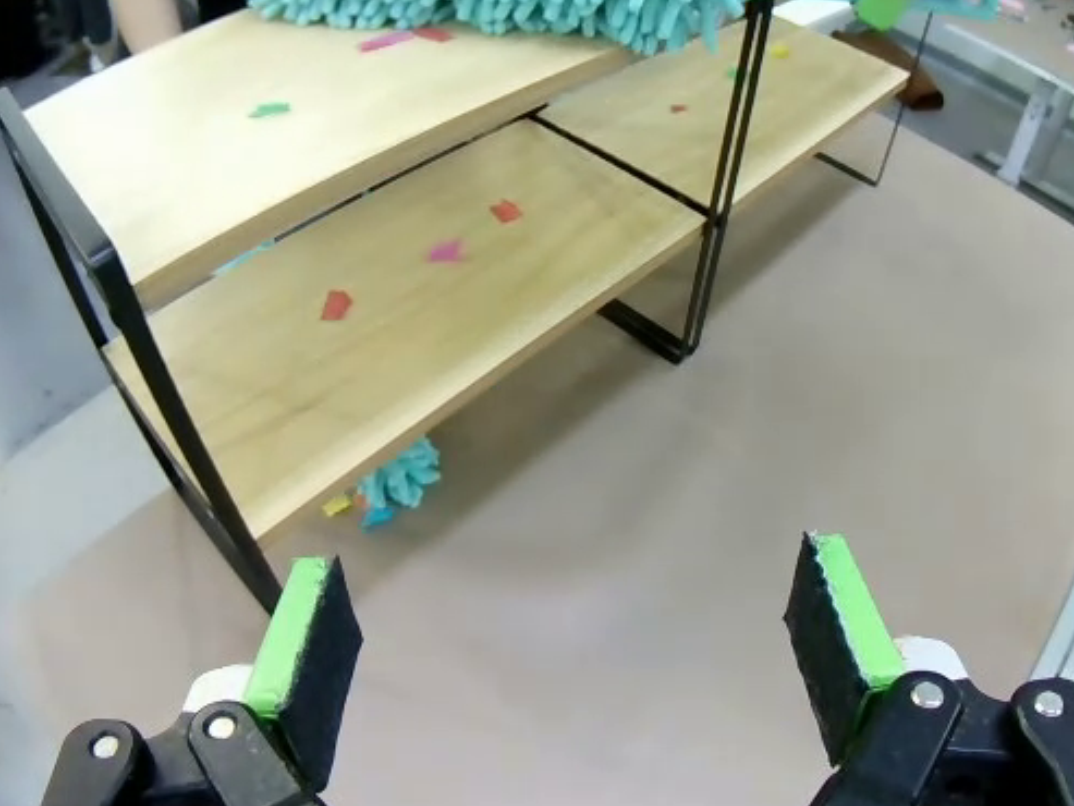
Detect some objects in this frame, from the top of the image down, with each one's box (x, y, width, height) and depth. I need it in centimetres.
1. red paper scrap: [427, 240, 37, 24]; 54.5 cm
2. red paper scrap: [320, 290, 33, 32]; 50.4 cm

